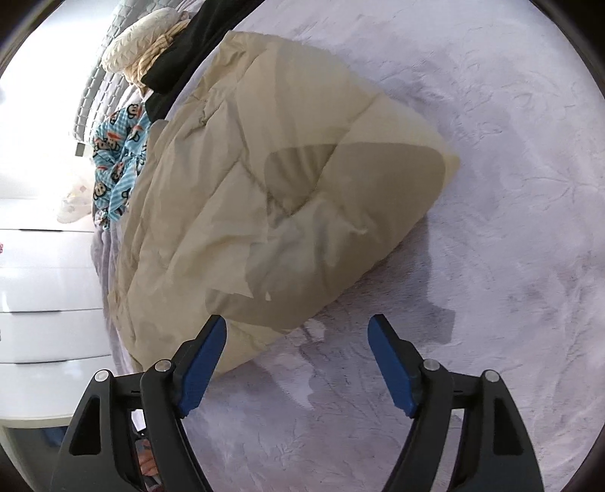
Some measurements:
Between the surface at (x=360, y=94) and the surface at (x=242, y=121), the one closer to the camera is the surface at (x=360, y=94).
Relative to the camera, the surface at (x=362, y=147) sits at a depth of 10.1 centimeters.
The surface at (x=434, y=107) lies at roughly 10.1 centimeters from the camera.
The vector from the surface at (x=300, y=131) to the surface at (x=337, y=85) has a length of 3.6 centimeters.
From the viewpoint of this photo, the surface at (x=337, y=85) is 10.1 centimeters away.
The real-world distance between the surface at (x=360, y=94) and the surface at (x=242, y=121) is approximately 8.7 centimeters.
